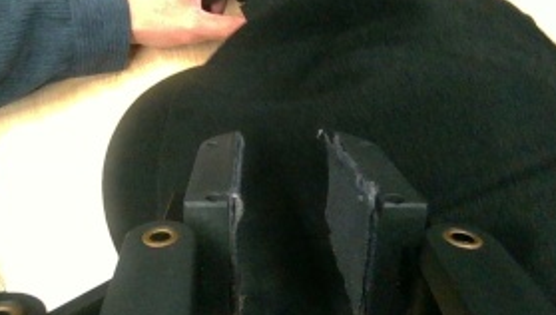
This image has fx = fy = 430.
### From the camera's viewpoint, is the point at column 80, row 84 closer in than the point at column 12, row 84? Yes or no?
No.

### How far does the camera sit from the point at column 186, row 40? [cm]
37 cm from the camera.

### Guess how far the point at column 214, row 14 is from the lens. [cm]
It's 36 cm away.

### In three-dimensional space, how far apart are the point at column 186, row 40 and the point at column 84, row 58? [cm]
Best guess: 9 cm.

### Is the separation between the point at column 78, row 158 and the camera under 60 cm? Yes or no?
Yes.

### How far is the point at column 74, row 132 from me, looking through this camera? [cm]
It's 36 cm away.

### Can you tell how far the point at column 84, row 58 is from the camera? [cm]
Somewhere near 34 cm.

